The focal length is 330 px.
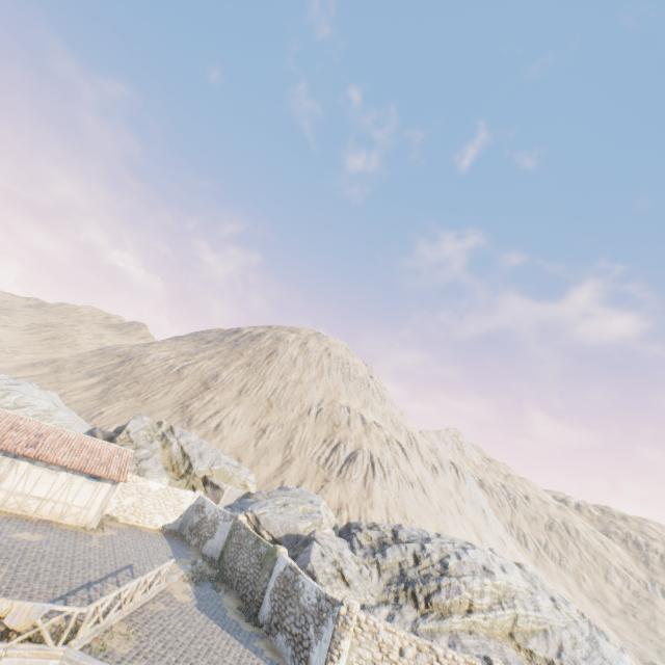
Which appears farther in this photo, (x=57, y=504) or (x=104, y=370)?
(x=104, y=370)

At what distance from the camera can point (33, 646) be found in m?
9.77

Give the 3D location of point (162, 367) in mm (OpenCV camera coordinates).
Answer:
(-35861, 7348, 70188)

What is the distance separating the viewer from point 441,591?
61.8ft

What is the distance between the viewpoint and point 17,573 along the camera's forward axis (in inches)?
526

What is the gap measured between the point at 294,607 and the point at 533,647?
12.9 metres

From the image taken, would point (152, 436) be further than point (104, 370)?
No

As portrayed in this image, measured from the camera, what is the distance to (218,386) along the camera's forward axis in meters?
65.9

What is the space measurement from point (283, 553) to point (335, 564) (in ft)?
11.3

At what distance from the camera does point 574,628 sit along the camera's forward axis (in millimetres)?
19484

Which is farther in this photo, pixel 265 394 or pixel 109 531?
pixel 265 394

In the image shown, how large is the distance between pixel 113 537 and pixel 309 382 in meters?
57.9

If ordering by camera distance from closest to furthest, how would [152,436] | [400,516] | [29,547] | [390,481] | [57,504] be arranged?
[29,547], [57,504], [152,436], [400,516], [390,481]

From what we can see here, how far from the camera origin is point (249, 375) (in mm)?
72125

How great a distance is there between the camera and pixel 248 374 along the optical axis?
72.4m

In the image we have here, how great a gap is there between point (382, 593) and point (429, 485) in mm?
49092

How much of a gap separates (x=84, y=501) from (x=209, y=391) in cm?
4390

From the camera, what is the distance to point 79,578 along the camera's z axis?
1466 cm

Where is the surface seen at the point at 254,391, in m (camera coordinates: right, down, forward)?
(-15.81, 11.83, 67.00)

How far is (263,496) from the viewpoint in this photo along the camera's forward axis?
30.2 metres

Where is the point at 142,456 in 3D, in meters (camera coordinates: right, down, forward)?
(-16.60, 10.87, 29.11)

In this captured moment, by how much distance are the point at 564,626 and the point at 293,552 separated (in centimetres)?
1644

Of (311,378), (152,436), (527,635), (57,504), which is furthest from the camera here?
(311,378)
